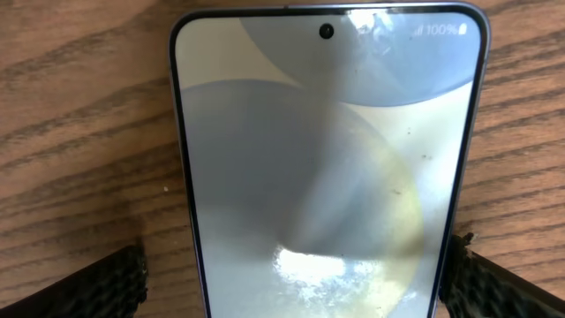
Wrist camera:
Distance of the point at 344,99 from camera < 20 centimeters? Yes or no? yes
what is distance of the point at 500,55 to the camera
Roughly is fine. 8 centimeters
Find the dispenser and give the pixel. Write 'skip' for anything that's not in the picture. skip
